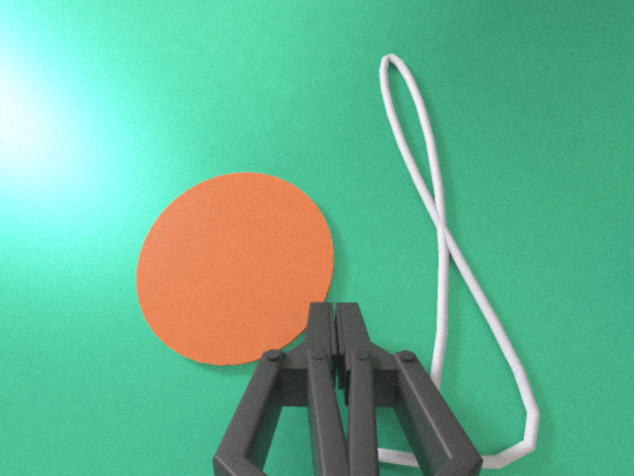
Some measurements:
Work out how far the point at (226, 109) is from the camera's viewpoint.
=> around 22.4 centimeters
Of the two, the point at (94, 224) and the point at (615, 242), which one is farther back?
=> the point at (94, 224)
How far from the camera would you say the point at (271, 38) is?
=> around 24.2 centimeters
